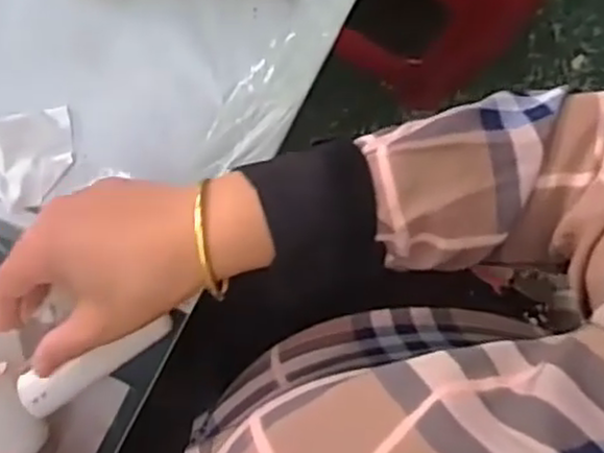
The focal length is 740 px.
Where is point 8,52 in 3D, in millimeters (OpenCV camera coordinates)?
(-192, -114, 459)

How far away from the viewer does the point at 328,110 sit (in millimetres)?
1205

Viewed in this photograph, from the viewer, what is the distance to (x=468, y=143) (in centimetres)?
35.2

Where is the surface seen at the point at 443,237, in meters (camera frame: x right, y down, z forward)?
(0.062, 0.005, 0.362)

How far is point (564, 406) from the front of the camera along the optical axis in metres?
0.227

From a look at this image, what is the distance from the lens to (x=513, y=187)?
0.353 meters

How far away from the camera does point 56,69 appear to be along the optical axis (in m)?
0.459

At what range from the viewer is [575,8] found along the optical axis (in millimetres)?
1231

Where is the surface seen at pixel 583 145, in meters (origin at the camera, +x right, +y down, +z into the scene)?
(0.117, -0.034, 0.352)

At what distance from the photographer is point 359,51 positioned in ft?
3.488

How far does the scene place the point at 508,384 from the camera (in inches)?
10.03

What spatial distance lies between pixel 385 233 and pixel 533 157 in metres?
0.070

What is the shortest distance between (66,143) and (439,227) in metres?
0.244

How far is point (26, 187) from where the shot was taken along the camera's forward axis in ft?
1.496
